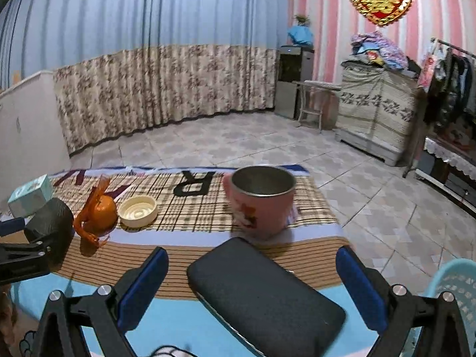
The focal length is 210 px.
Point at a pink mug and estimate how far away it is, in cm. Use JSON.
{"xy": [260, 199], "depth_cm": 20.9}
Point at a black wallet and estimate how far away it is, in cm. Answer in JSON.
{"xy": [279, 316], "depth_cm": 15.1}
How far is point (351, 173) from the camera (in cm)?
143.6
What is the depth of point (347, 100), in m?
1.751
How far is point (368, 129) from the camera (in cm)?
167.4
